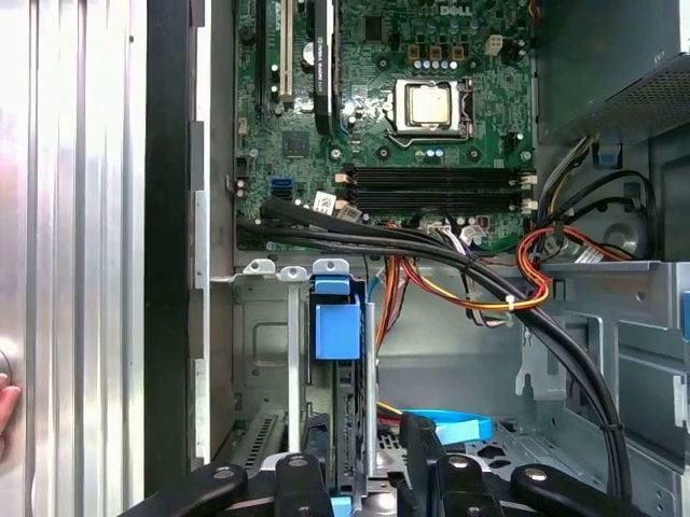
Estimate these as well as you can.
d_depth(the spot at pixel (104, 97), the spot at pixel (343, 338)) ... 15.4 centimetres
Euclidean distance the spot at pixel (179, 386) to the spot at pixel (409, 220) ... 21.0 centimetres
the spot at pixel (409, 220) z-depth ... 33.2 centimetres
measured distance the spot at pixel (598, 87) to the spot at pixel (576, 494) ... 27.3 centimetres
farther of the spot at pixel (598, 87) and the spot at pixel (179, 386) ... the spot at pixel (598, 87)
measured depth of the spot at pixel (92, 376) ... 35.2 centimetres
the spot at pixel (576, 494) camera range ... 9.7 centimetres
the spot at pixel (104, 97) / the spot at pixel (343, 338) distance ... 31.0 centimetres
